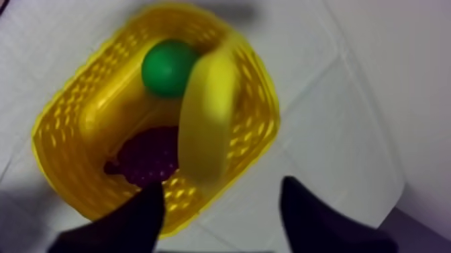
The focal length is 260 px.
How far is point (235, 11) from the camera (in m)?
0.301
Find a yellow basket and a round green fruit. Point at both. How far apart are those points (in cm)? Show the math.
Yellow basket: pixel (63, 128), depth ≈ 21.9 cm
Round green fruit: pixel (168, 66), depth ≈ 24.1 cm
Offset in the image plane ≈ 12.2 cm
Depth offset = 24.1 − 21.9 = 2.2 cm
Straight-line distance = √(offset in the image plane² + depth offset²) = √(12.2² + 2.2²) = 12.4 cm
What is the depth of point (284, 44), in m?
0.335
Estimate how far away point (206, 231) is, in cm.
37.7
